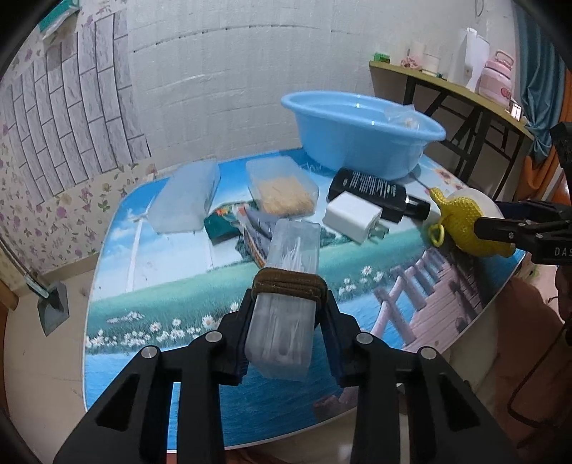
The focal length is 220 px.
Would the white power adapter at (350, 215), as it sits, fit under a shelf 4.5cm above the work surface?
yes
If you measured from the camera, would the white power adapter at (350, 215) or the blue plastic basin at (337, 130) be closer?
white power adapter
